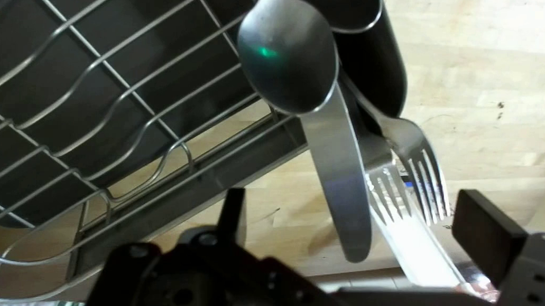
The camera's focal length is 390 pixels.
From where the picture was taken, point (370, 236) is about 174 millimeters away.
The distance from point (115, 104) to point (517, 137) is 489 millimeters.
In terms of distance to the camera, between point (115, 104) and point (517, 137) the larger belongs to point (517, 137).
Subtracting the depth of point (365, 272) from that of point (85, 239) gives -277 millimeters.
